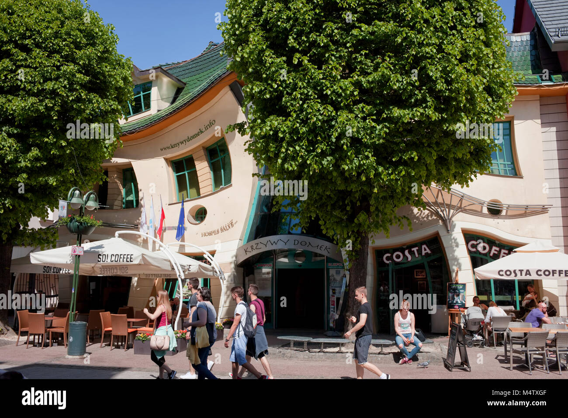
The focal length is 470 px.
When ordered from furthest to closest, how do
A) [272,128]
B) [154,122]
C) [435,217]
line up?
1. [154,122]
2. [435,217]
3. [272,128]

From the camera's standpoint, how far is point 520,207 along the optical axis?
16016mm

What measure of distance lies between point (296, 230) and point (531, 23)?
15302 millimetres

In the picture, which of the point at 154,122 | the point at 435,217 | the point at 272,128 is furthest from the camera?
the point at 154,122

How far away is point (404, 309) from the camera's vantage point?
11125 mm

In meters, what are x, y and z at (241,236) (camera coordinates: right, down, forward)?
(-1.70, 1.10, 18.88)

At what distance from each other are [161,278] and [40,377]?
480 inches

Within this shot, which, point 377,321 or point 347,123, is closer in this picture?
point 347,123

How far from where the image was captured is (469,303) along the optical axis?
15336mm

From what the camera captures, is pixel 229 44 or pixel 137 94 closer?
pixel 229 44

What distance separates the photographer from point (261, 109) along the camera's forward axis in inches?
466

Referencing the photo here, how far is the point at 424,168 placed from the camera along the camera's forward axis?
11117 mm

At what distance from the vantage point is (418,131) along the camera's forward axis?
11.2 metres

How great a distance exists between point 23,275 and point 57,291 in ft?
8.49

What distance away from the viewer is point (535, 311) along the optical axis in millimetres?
11656

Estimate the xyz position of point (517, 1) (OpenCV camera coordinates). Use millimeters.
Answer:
(11549, -10253, 23094)

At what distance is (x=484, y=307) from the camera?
14.9m

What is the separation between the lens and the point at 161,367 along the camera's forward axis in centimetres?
859

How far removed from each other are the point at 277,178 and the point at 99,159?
26.5ft

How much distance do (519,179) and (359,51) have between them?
29.0 feet

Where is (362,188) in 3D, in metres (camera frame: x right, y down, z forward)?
(1.93, -0.50, 11.51)

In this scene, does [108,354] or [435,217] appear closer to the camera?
[108,354]

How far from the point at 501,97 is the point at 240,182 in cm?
1050
